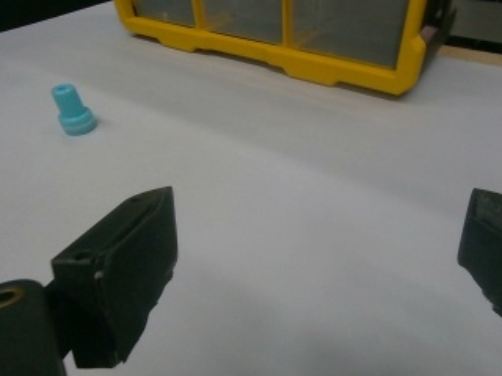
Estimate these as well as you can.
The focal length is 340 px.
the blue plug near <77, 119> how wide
I'd say 0.022 metres.

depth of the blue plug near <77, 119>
About 0.280 metres.

